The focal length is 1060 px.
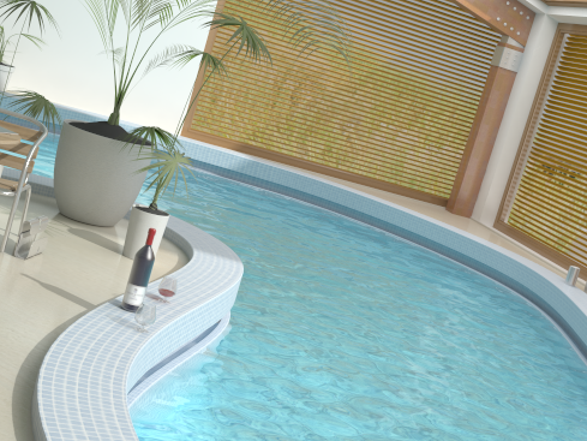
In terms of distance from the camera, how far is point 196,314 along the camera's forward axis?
19.6 feet

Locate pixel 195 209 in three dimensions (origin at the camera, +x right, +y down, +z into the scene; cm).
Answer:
(-100, -11, 1096)

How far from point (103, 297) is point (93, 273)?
0.47m

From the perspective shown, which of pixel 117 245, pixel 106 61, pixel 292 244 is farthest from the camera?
pixel 106 61

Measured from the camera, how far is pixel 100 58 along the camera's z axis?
1412 centimetres

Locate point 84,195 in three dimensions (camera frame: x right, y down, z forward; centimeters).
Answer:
(-144, -17, 747)

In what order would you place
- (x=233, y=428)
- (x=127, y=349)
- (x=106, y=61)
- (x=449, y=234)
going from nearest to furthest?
(x=127, y=349)
(x=233, y=428)
(x=449, y=234)
(x=106, y=61)

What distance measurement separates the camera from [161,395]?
17.8 feet

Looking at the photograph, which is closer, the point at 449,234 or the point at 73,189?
the point at 73,189

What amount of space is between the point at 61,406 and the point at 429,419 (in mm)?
2821

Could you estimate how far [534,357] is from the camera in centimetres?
872

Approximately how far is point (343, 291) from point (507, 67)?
692 cm

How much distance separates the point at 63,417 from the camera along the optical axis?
3928 millimetres

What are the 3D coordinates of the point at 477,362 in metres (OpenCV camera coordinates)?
(1.39, 1.07, 7.99)

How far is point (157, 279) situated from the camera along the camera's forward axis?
6.64 metres

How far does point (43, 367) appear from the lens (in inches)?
172

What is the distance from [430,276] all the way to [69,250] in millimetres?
5205

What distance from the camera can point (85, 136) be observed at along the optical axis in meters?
7.38

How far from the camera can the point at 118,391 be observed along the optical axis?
14.2ft

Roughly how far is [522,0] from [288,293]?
7803mm

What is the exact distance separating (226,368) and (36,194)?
8.93ft

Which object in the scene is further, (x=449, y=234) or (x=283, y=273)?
(x=449, y=234)

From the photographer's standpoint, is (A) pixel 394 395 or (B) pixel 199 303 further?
(A) pixel 394 395
